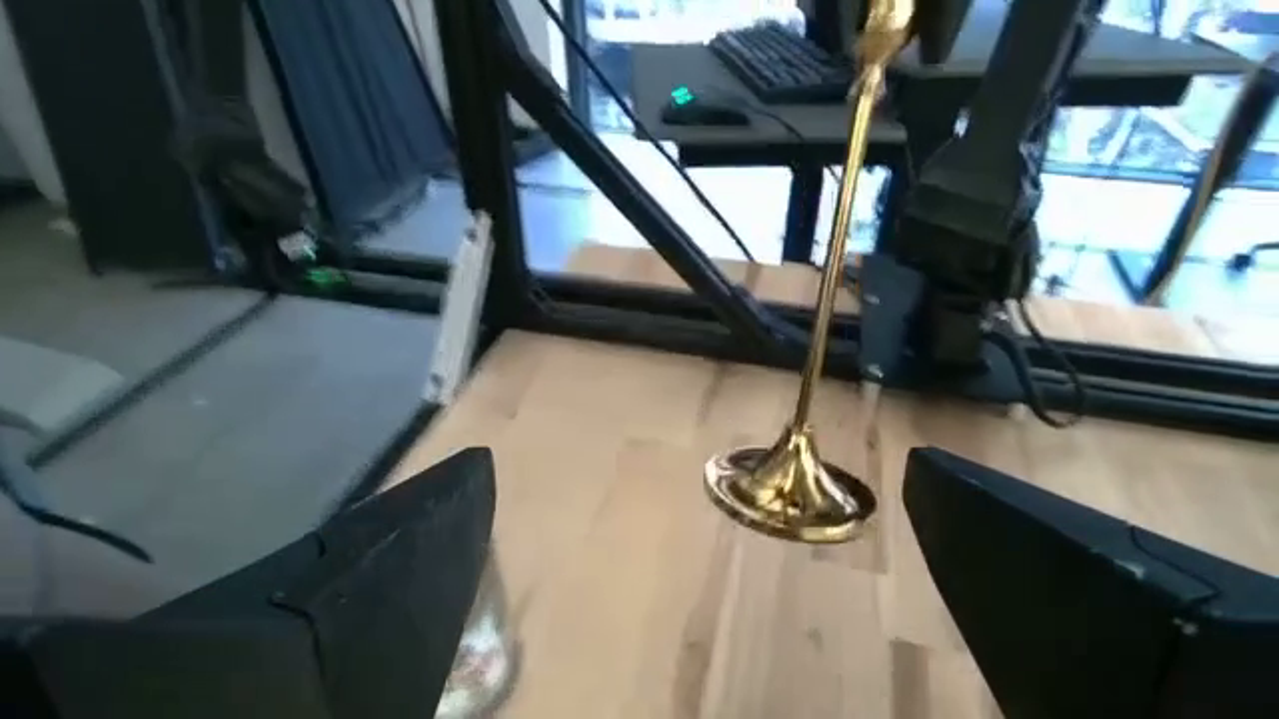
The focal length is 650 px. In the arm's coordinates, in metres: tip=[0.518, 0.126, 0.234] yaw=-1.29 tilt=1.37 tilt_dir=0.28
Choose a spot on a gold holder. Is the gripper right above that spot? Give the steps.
Gold holder: at (810, 500)
Where the gripper would land: below the picture
Gap right in the picture: about 0.043 m
Gap up in the picture: about 0.082 m
Picture right, in the arm's axes = (cos(yaw), sin(yaw)) = (cos(-1.29), sin(-1.29)) = (0.277, -0.961)
Picture up, in the arm's axes = (-sin(yaw), cos(yaw)) = (0.961, 0.277)
Move = gap right * picture right + gap up * picture up = 0.043 * (0.277, -0.961) + 0.082 * (0.961, 0.277) = (0.091, -0.019) m
Target = tip + move = (0.518, 0.126) + (0.091, -0.019) = (0.609, 0.107) m
Distance to move = sqrt(0.091^2 + (-0.019)^2) = 0.093 m
Lined up (within 0.02 m)? 0.093 >= 0.02, so no
